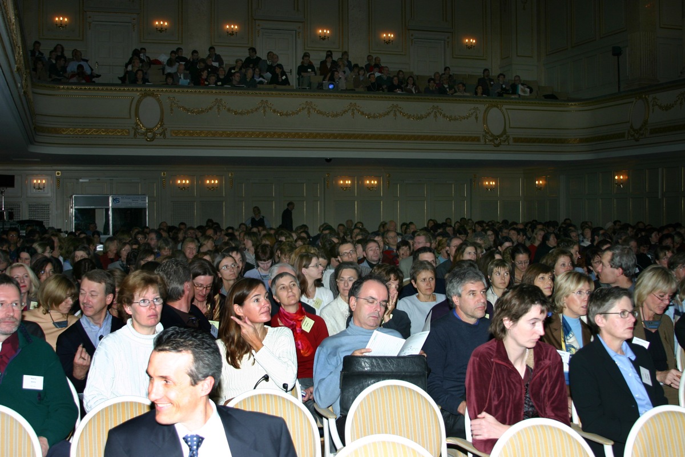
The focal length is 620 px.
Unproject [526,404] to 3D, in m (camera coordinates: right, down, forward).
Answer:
(0.93, 0.89, 3.12)

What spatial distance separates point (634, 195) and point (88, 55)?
1565cm

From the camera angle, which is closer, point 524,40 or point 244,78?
point 244,78

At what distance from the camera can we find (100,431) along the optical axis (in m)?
2.84

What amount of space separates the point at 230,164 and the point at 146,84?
400cm

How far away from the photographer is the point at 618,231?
10648 millimetres

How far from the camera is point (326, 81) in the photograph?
15273 millimetres

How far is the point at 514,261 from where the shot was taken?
277 inches

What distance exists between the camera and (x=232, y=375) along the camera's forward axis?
3.47 meters

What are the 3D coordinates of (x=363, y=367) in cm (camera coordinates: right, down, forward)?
(11, 74, 330)

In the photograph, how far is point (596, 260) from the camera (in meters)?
6.12

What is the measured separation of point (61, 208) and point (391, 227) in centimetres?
925

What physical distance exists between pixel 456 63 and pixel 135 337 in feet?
61.3

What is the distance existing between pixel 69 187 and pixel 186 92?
5.19 metres

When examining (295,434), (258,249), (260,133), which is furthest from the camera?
(260,133)

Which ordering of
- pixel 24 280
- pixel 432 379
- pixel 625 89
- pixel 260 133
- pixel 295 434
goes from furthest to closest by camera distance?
pixel 625 89
pixel 260 133
pixel 24 280
pixel 432 379
pixel 295 434

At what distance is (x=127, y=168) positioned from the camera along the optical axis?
55.7 feet

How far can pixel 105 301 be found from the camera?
4082 millimetres

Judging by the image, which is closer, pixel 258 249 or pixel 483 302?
pixel 483 302

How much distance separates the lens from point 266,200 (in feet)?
59.2

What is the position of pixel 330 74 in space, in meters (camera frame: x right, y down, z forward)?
(-0.29, -3.87, 15.52)

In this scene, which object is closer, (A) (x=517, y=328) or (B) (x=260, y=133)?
(A) (x=517, y=328)

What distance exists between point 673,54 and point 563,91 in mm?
3309
